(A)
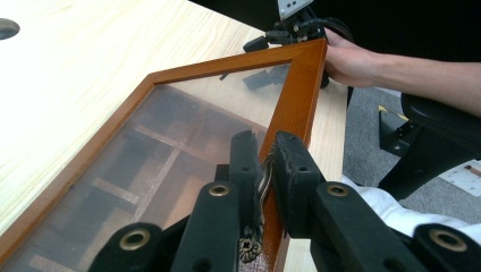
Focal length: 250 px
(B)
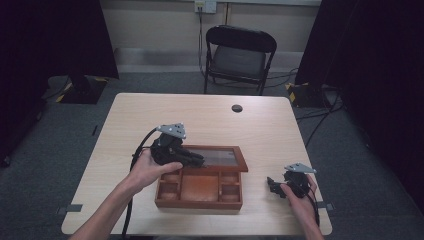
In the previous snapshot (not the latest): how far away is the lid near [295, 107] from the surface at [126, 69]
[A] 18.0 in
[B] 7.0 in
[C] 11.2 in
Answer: C
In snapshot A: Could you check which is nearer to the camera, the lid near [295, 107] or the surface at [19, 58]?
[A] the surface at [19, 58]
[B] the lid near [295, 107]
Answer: B
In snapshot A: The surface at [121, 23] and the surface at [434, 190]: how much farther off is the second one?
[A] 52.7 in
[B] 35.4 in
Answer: B
